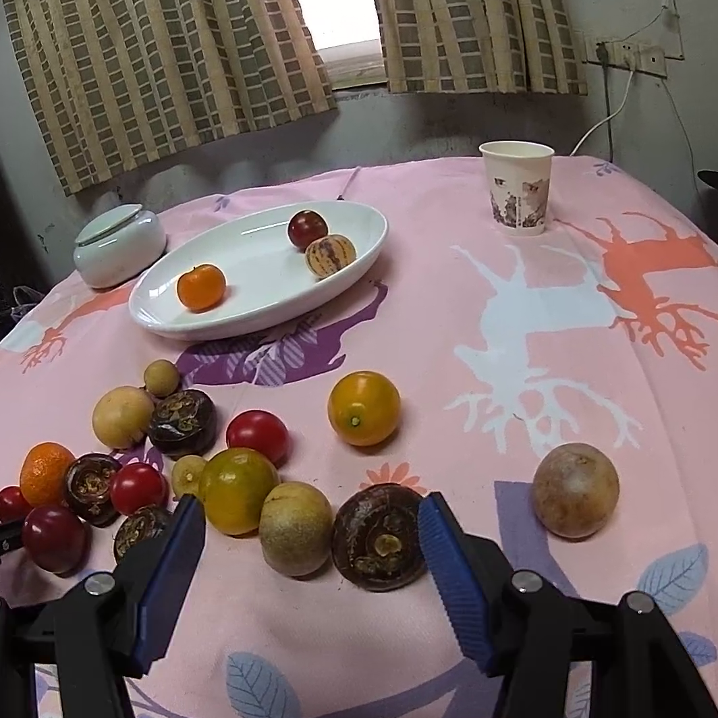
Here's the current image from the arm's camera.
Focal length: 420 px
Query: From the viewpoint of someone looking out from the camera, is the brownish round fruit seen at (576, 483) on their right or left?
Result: Right
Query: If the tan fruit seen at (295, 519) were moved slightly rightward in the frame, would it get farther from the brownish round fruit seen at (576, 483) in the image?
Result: No
